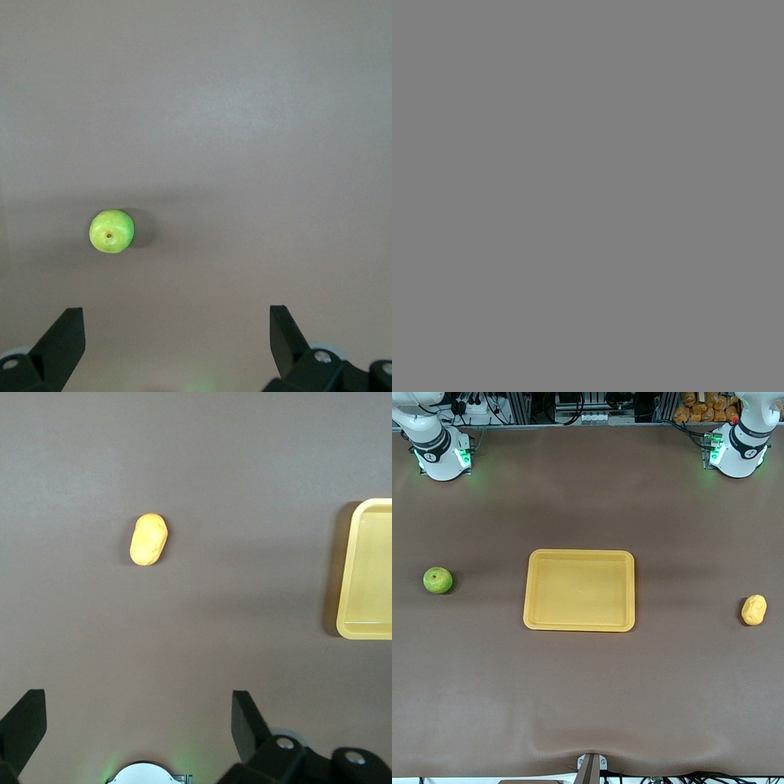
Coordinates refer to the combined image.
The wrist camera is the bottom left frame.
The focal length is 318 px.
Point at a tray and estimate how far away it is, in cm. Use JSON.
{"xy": [383, 572], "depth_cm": 58.5}
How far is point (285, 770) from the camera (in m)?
0.090
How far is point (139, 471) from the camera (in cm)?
56.0
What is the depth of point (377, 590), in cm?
59.3
